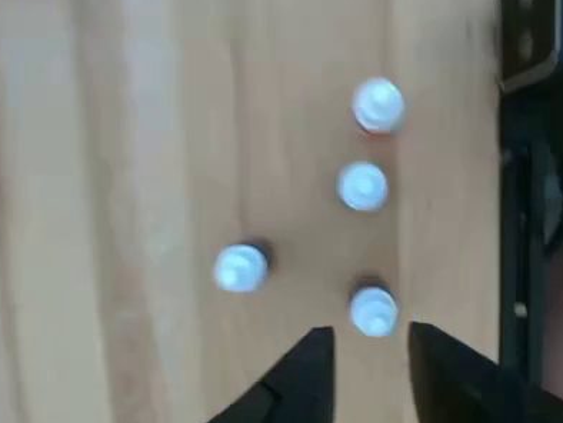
Operator: Ranked by vertical place in the image, with rank 1 nearest the top edge, which of the white cap seen at (373, 307) or the small bottle seen at (376, 97) has the higher-numbered rank?
Robot: The white cap
Operator: Scrolling through this picture from its upper end, which of the small bottle seen at (376, 97) or the white cap seen at (373, 307) do you come across first?
Robot: The small bottle
